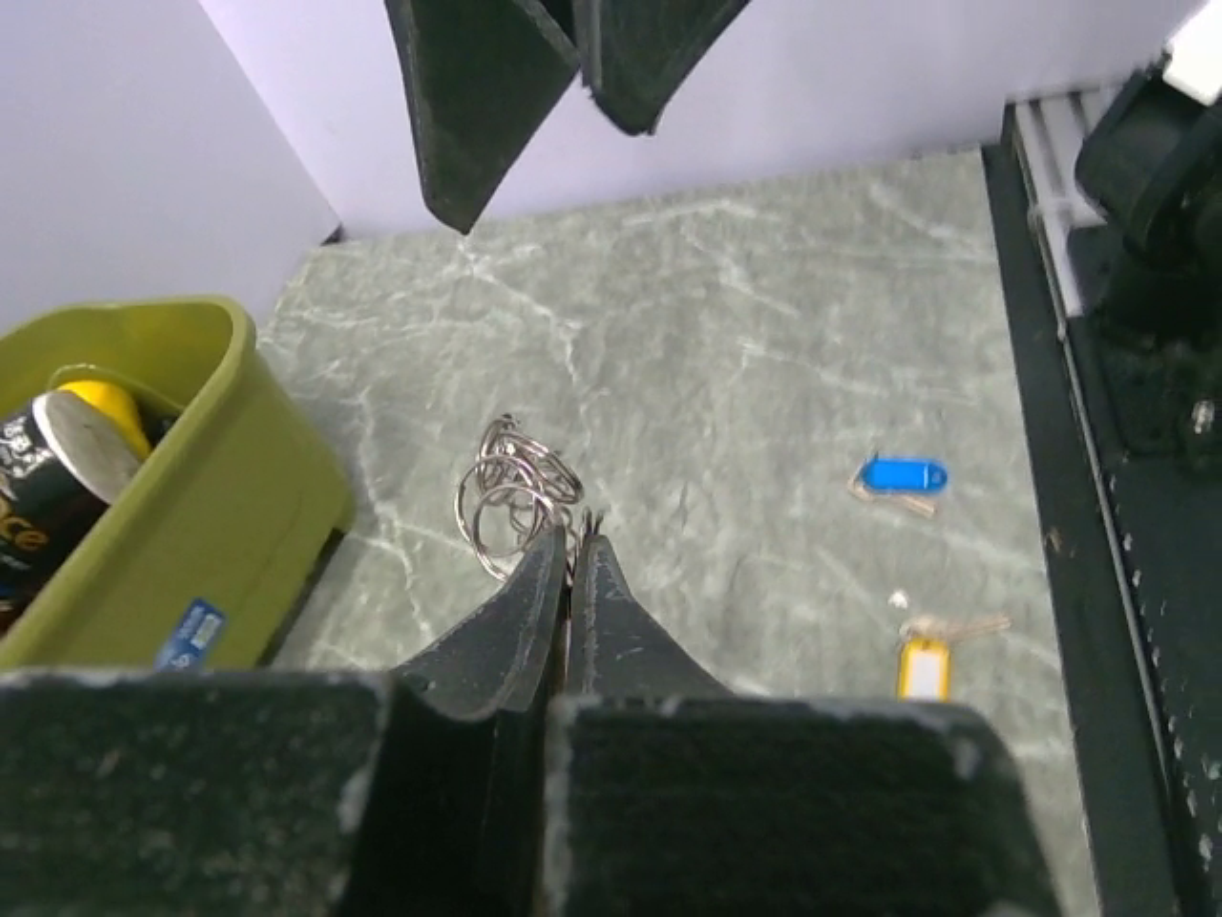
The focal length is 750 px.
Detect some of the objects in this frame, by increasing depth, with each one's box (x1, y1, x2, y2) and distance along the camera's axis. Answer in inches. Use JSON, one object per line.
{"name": "yellow key tag", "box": [897, 636, 951, 701], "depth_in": 14.5}
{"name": "yellow plastic object", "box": [0, 298, 353, 669], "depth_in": 17.3}
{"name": "blue key tag", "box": [859, 457, 949, 495], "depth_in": 17.4}
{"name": "black cylindrical can", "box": [0, 392, 139, 632], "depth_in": 17.7}
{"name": "yellow plastic object", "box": [59, 380, 151, 460], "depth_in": 21.8}

